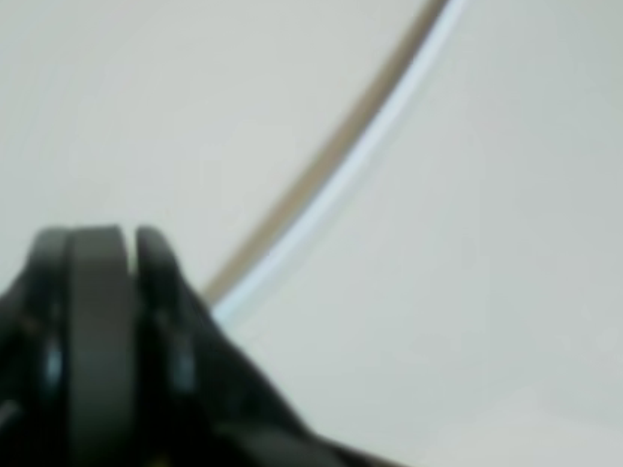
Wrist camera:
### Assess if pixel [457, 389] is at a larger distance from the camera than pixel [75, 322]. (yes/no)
Yes

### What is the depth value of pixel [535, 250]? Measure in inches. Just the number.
6.9

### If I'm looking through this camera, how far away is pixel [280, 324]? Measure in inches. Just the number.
6.8

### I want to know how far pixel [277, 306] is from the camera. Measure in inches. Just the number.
6.8

